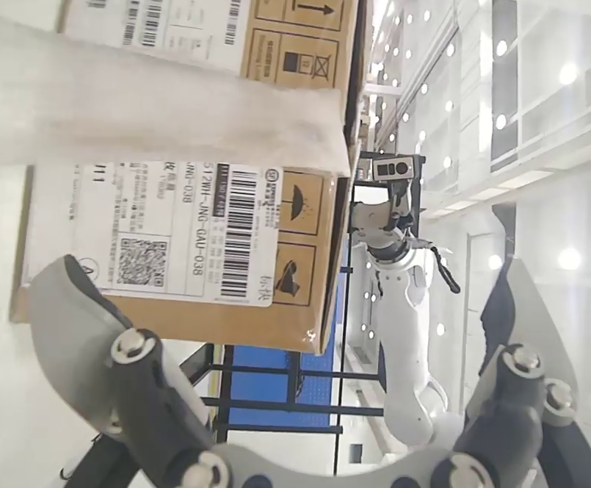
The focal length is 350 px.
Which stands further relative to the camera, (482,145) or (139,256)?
(482,145)

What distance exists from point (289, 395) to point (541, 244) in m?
5.212

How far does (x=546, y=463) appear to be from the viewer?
6.9 centimetres

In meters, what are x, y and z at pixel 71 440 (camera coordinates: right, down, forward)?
(-0.149, 0.131, 0.240)

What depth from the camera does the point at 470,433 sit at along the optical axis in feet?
0.215

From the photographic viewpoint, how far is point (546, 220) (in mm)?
4728

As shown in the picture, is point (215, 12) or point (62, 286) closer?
point (62, 286)

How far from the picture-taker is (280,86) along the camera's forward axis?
0.189m

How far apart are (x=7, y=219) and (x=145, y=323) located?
83 millimetres

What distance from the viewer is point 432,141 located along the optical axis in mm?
5881

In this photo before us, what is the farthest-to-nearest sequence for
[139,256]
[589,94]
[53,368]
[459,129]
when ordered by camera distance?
[459,129]
[589,94]
[139,256]
[53,368]

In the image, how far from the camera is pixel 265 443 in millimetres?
3110

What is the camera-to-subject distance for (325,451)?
3.109m

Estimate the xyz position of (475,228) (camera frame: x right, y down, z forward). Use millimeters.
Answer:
(2978, -263, 5528)

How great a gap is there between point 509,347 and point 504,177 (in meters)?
5.656

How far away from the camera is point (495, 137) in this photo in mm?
4999

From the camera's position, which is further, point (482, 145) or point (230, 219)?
point (482, 145)

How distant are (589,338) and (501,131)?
3.129 meters

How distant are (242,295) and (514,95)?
6.033m

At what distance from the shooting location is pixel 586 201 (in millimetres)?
4263

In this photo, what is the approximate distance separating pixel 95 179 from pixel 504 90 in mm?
6004

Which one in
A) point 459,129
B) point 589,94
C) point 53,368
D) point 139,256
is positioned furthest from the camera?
point 459,129

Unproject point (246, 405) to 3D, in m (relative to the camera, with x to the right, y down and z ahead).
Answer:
(-0.145, 0.475, 1.046)
